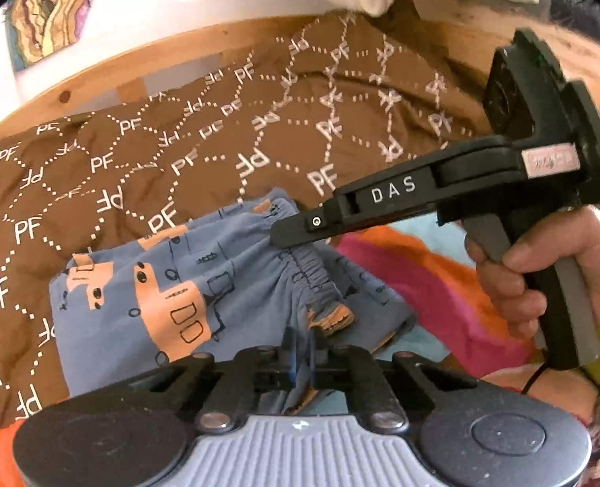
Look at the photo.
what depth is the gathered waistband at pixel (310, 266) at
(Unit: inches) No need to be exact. about 8 inches
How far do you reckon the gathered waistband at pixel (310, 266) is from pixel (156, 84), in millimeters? about 422 millimeters
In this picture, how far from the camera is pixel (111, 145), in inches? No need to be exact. about 13 inches
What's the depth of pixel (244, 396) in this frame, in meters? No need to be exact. about 0.07 meters
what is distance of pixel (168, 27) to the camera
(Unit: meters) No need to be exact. about 0.39 meters
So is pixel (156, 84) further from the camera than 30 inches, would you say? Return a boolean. false
